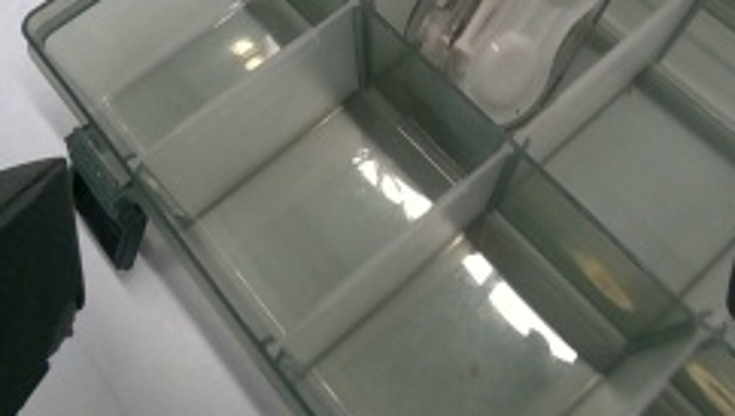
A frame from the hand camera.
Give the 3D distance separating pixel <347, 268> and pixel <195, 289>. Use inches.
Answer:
1.5 inches
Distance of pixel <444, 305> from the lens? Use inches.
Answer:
6.5 inches
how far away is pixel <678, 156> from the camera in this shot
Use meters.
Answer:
0.174 meters
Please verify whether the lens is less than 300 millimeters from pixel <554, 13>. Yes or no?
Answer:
yes
